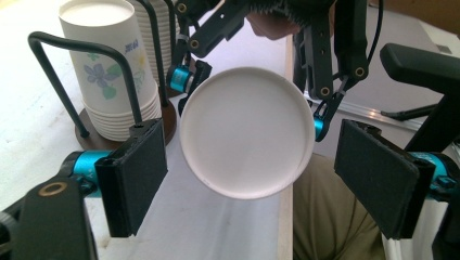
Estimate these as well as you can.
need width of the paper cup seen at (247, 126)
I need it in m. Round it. 0.07 metres
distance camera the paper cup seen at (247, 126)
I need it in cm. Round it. 13 centimetres
